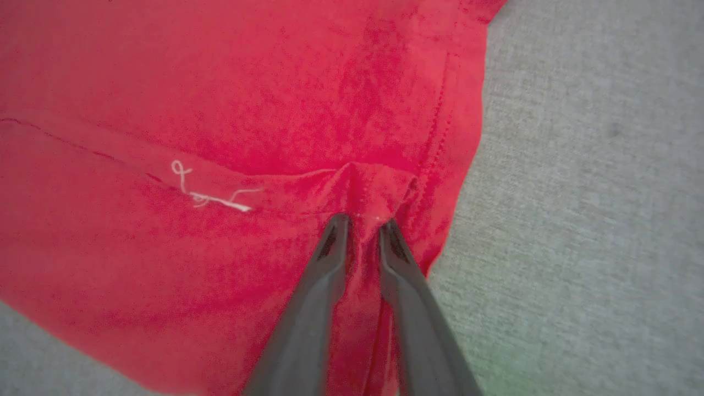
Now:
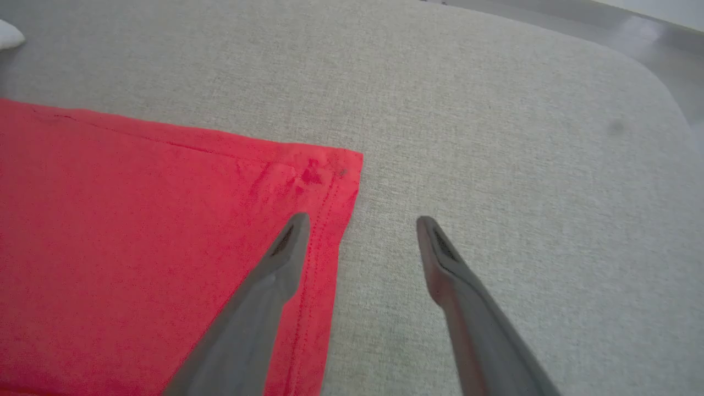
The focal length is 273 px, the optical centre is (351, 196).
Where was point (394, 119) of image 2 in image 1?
[603, 82]
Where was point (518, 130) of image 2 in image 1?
out of view
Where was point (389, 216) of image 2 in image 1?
[598, 266]
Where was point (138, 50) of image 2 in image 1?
out of view
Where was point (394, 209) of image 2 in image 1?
[607, 254]
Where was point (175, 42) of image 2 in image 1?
out of view
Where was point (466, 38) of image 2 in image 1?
out of view
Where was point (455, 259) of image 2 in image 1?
on the gripper
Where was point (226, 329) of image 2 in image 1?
on the gripper
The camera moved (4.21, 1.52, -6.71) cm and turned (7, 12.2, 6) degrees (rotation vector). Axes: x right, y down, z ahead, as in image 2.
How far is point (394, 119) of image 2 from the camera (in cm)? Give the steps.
In image 1: (603, 82)
Lens distortion: too large to triangulate
Estimated depth ≈ 19.9 cm
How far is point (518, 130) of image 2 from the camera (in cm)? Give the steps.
In image 1: out of view, so can't triangulate
Estimated depth ≈ 20.5 cm
